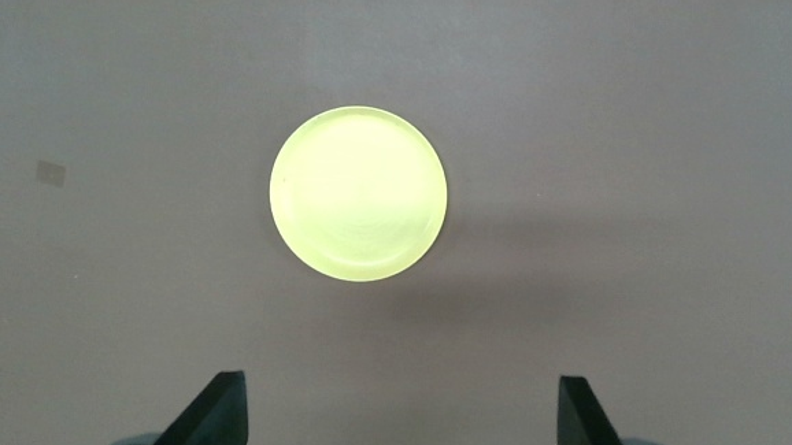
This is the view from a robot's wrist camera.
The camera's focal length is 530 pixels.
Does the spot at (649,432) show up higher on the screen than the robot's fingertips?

no

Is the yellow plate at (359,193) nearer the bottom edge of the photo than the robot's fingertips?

no

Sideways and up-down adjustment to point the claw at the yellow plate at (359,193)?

left by 74 mm, up by 12 mm

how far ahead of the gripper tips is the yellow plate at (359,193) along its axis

412 mm

